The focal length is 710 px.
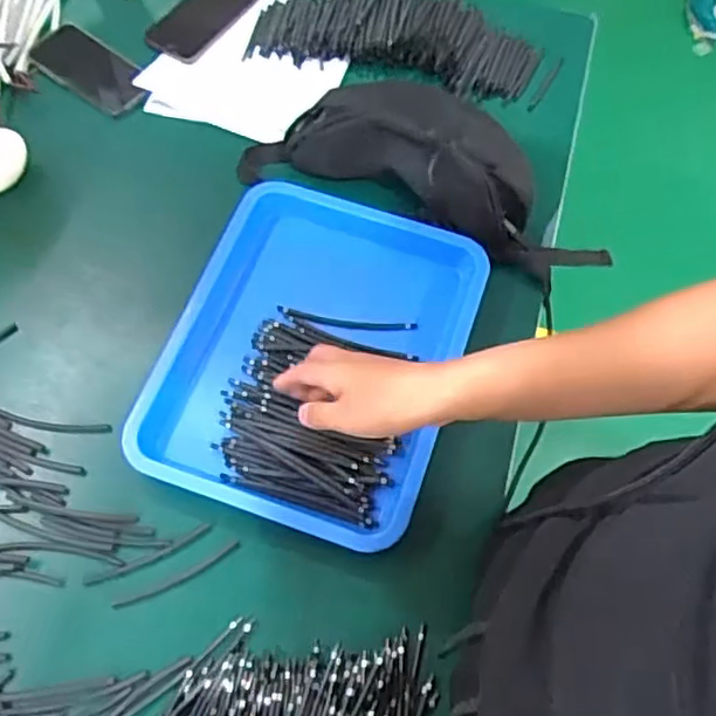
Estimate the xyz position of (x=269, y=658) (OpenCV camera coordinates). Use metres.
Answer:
(-0.072, 0.244, 0.581)

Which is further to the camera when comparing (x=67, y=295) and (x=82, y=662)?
(x=67, y=295)

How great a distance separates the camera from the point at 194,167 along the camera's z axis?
2.711 ft

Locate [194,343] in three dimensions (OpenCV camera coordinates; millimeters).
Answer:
(-164, -15, 715)

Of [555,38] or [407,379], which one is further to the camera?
[555,38]

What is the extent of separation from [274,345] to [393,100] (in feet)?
1.00

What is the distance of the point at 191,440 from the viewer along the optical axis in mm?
657

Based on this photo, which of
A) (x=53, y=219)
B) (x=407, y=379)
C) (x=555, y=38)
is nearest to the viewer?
(x=407, y=379)

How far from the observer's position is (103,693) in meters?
0.57

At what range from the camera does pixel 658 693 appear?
27.4 centimetres

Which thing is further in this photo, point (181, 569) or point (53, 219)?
point (53, 219)

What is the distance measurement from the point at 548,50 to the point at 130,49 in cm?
51.5

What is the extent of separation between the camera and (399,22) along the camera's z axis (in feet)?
2.79

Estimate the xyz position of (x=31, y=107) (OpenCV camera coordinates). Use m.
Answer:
(-0.377, -0.289, 0.822)

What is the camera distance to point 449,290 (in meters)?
0.73

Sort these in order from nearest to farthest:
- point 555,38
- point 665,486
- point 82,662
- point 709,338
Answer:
point 665,486 → point 709,338 → point 82,662 → point 555,38

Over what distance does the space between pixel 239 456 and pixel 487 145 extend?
412mm

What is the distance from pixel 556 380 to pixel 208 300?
0.40 metres

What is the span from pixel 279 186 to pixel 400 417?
1.202ft

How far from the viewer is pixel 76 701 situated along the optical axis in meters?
0.56

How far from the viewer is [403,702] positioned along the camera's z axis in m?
0.55

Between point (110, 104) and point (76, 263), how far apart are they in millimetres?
203

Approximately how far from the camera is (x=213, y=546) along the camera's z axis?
61.4cm
